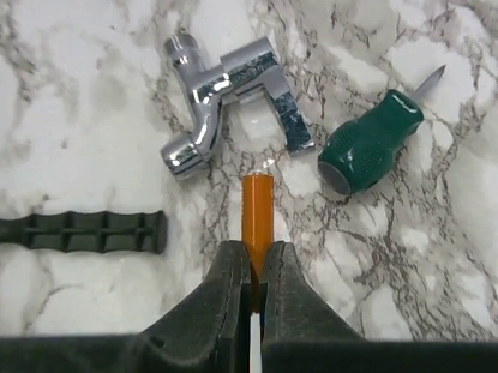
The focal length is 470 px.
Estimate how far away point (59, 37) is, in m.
0.29
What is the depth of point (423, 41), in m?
0.28
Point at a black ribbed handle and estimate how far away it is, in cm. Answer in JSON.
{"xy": [101, 232], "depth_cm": 24.6}
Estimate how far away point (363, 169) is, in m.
0.23
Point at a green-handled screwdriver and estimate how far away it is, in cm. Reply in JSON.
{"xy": [357, 156], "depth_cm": 22.9}
